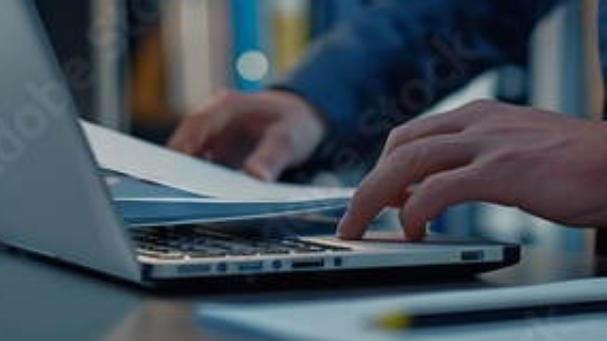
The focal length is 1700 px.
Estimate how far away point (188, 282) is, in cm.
106.2
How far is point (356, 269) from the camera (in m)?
1.096
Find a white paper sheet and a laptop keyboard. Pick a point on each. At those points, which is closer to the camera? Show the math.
White paper sheet: at (192, 171), depth ~ 133.5 cm
Laptop keyboard: at (216, 244), depth ~ 118.5 cm
Comparison: 118.5 < 133.5
Answer: laptop keyboard
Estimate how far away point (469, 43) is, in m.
1.860
